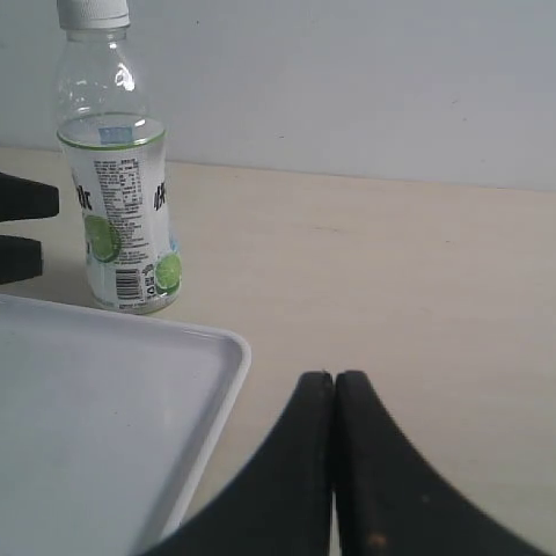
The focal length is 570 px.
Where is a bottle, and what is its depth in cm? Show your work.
Position in the image: (115, 209)
Endpoints: (68, 164), (164, 143)
Span in the image = √((164 − 68)² + (164 − 143)²) = 98 px
Physical span ≈ 6.5 cm
Distance from the camera = focal length × physical span / span in the image = 570 × 6.5 / 98 = 37.8 cm
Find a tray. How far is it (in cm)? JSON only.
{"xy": [74, 407], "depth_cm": 36.8}
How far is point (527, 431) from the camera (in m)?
0.369
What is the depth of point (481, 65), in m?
0.624
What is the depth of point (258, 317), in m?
0.456
